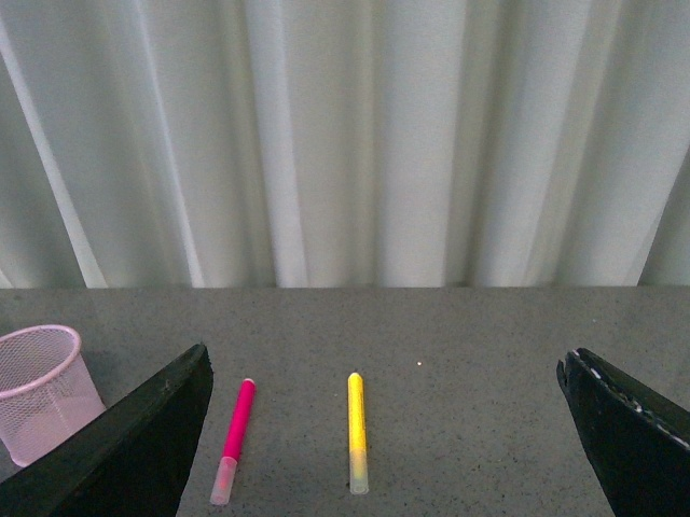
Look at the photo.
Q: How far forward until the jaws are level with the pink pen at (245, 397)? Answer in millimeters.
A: About 236 millimetres
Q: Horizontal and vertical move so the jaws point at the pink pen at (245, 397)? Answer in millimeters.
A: 112 millimetres to the left / 271 millimetres down
